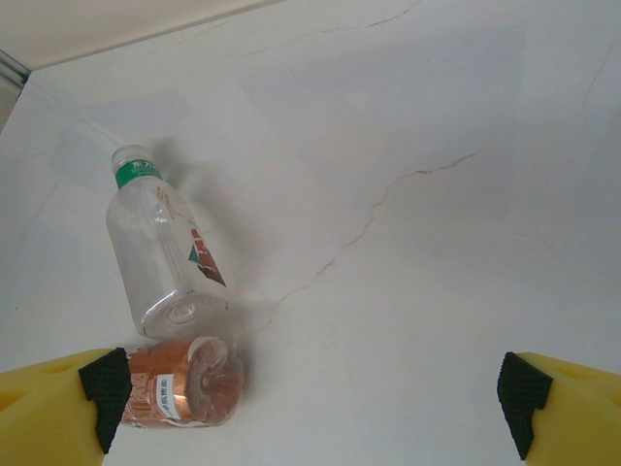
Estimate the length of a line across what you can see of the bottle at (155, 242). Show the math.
Real span: about 6.7 cm
Edges: (114, 254), (198, 230)
Span in the image = sqrt((198 - 114)^2 + (254 - 230)^2) = 87 px
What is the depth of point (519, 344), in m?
0.219
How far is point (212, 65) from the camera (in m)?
0.440
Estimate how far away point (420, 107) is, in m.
0.306
